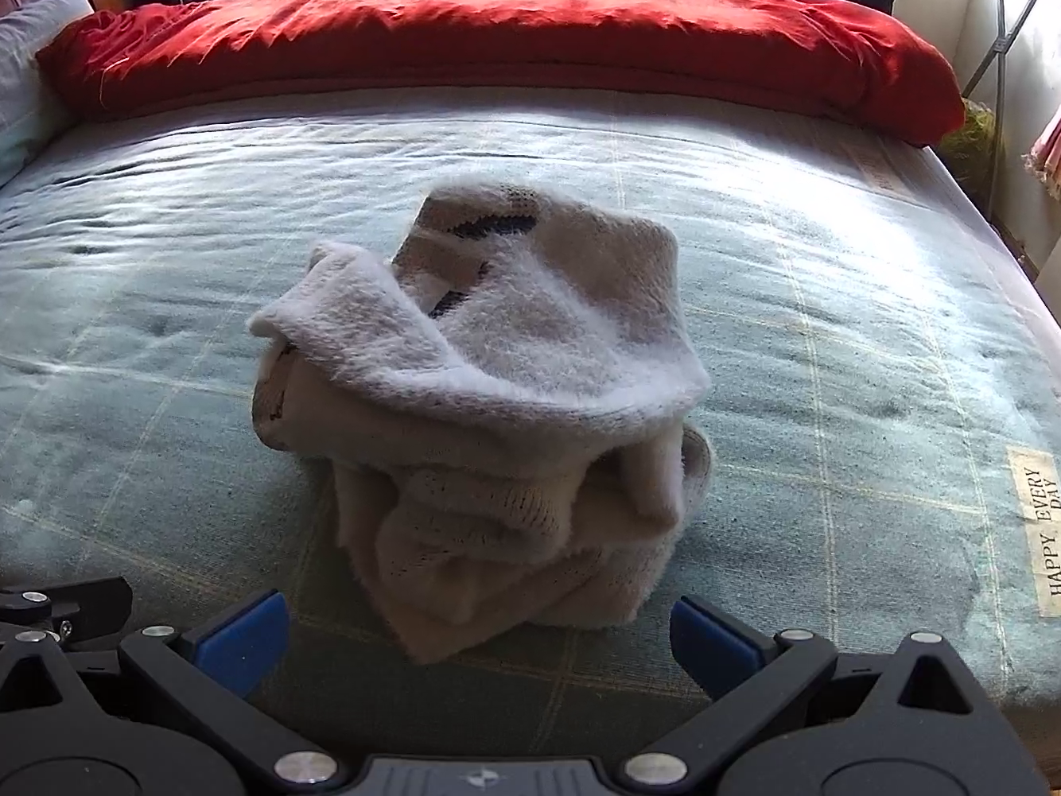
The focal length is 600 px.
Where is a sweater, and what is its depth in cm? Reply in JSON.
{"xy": [495, 423], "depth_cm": 21.8}
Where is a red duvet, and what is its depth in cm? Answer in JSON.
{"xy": [503, 33], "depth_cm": 71.2}
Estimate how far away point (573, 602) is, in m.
0.288
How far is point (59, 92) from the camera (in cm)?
83.4
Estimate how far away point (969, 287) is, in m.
0.486
